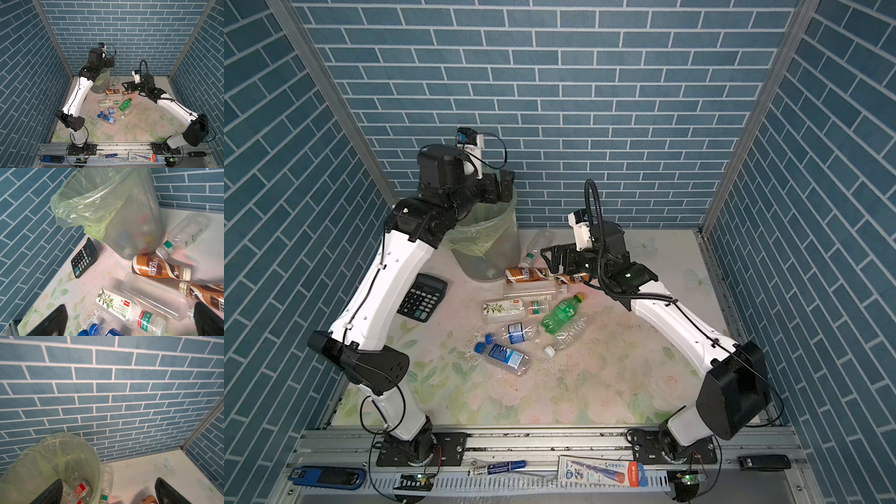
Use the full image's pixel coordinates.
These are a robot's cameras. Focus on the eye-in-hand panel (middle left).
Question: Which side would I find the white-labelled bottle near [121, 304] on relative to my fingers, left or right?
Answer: left

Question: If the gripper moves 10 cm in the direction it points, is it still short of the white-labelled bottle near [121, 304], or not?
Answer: yes

